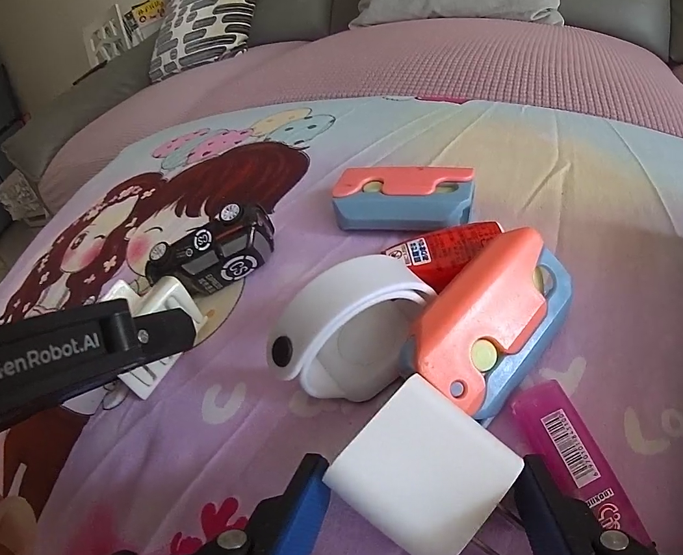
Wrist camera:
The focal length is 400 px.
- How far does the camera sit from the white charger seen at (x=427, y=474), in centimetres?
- 9.2 cm, roughly.
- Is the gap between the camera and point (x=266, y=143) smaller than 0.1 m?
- no
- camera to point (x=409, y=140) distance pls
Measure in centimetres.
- Approximately 26.1 cm.
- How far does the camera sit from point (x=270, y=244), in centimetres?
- 20.3 cm from the camera.
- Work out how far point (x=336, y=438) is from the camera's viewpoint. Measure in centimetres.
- Estimated at 13.2 cm.
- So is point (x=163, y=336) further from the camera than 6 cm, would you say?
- yes
